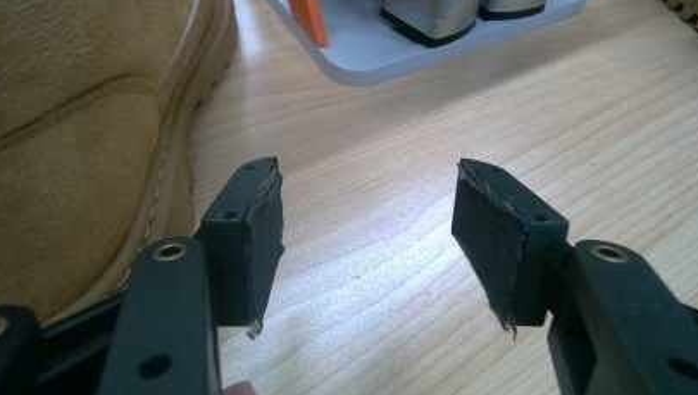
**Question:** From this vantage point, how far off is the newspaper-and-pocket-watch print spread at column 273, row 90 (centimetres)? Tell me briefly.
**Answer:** I can't tell, because I don't see any newspaper-and-pocket-watch print spread.

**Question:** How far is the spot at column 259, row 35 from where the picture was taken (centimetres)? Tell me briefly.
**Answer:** 25.1 centimetres.

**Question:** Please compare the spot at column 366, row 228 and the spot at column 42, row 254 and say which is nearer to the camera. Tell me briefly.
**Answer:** That would be the spot at column 42, row 254.

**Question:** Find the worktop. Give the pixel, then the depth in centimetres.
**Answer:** column 385, row 271, 16.8 centimetres

